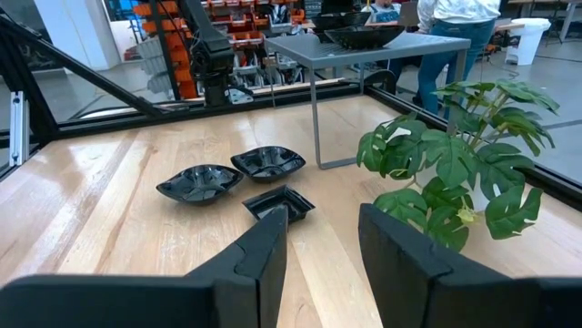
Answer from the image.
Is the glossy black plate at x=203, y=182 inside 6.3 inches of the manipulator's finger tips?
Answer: No.
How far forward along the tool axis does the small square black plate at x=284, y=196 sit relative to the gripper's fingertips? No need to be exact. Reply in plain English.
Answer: About 9 inches along the axis.
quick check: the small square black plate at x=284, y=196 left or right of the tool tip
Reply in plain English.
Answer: Left, judging by the image.
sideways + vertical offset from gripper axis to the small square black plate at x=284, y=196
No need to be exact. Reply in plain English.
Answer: The gripper should go 1 inch left and 4 inches down.
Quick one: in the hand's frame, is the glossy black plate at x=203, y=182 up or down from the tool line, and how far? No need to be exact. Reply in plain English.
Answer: In the gripper frame, the vertical correction needed to align with the glossy black plate at x=203, y=182 is 4 inches down.
